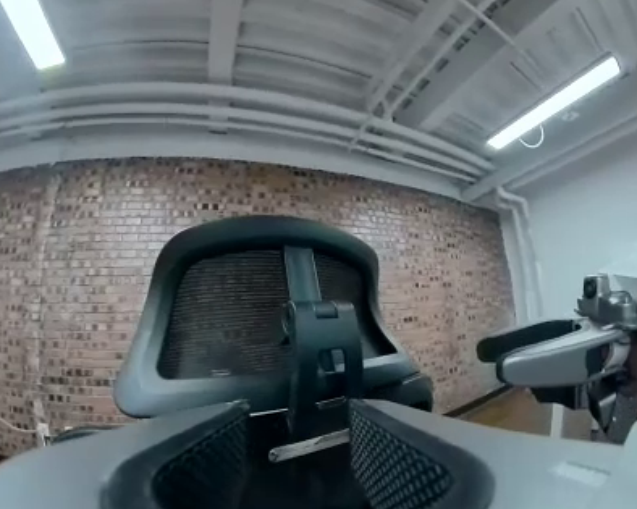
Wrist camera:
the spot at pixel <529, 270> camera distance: 8.0 feet
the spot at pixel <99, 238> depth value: 4.4 feet
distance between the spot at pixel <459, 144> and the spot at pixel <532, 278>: 5.9 feet
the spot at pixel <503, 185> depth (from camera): 7.8 feet
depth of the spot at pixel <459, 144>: 8.7 feet
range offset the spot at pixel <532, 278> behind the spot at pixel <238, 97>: 2.9 feet
